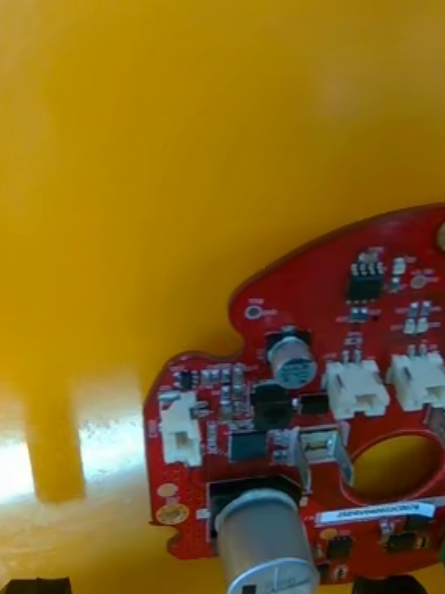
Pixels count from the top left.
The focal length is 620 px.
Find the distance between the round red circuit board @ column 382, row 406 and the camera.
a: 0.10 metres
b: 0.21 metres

a

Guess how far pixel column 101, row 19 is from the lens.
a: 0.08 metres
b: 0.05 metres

a

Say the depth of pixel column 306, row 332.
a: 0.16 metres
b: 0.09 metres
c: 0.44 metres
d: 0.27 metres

b

